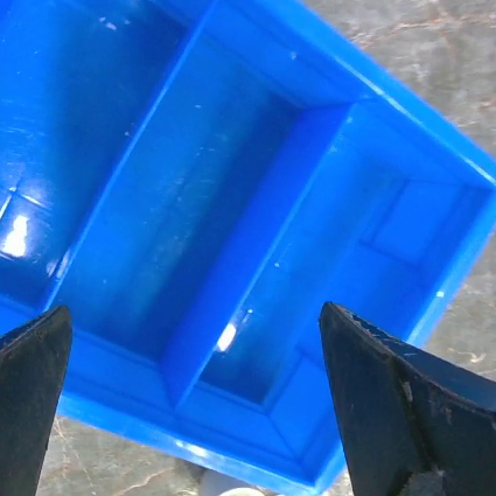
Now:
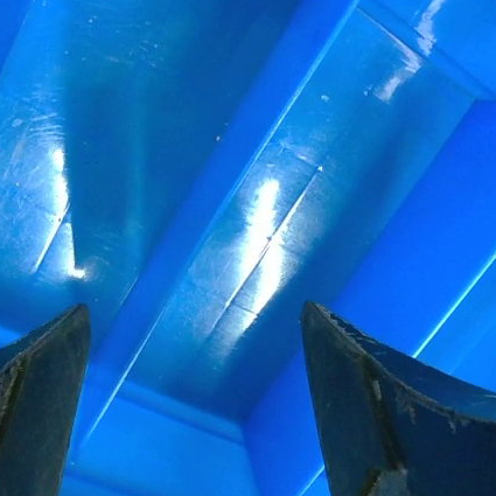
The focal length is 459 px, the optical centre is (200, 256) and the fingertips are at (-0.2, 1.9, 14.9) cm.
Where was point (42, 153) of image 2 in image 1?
[0, 142]
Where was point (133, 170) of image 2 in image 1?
[66, 156]
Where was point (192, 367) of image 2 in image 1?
[114, 313]
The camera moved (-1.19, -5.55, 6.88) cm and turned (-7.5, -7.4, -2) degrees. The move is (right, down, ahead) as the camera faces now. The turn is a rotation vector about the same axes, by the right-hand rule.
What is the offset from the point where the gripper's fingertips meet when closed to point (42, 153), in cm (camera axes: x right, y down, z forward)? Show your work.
In image 1: (0, 142)
Lens distortion: small
Corrected for the turn = (0, 142) rotated by (7.5, 7.4, 2) degrees = (65, 77)
Parallax in y = 77 - 153 = -76 px
Pixels from centre = 77 - 256 = -179 px
Depth = (focal length * move down - pixels from centre * move ahead) / parallax = (459 * (-5.55) - (-179) * 6.88) / (-76) = (-2547.45 - (-1231.52)) / (-76) = -1315.93 / (-76) = 17.3 cm
Right of the camera = (x - centre x) * depth / focal length = (42 - 200) * 17.3 / 459 = -6.0 cm
Down from the camera = (y - centre y) * depth / focal length = (153 - 256) * 17.3 / 459 = -3.9 cm
Offset = (right, down, depth) - fingertips = (-6.0, -3.9, 17.3) - (-0.2, 1.9, 14.9) = (-5.8, -5.8, 2.4) cm
Is that point where the fingertips would close? no
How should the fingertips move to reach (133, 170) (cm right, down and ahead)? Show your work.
In image 1: (66, 156)
Lens distortion: small
Corrected for the turn = (66, 156) rotated by (7.5, 7.4, 2) degrees = (129, 91)
Parallax in y = 91 - 170 = -79 px
Pixels from centre = 91 - 256 = -165 px
Depth = (focal length * move down - pixels from centre * move ahead) / parallax = (459 * (-5.55) - (-165) * 6.88) / (-79) = (-2547.45 - (-1135.2)) / (-79) = -1412.25 / (-79) = 17.9 cm
Right of the camera = (x - centre x) * depth / focal length = (133 - 200) * 17.9 / 459 = -2.6 cm
Down from the camera = (y - centre y) * depth / focal length = (170 - 256) * 17.9 / 459 = -3.4 cm
Offset = (right, down, depth) - fingertips = (-2.6, -3.4, 17.9) - (-0.2, 1.9, 14.9) = (-2.4, -5.3, 3.0) cm
Is that point where the fingertips would close? no
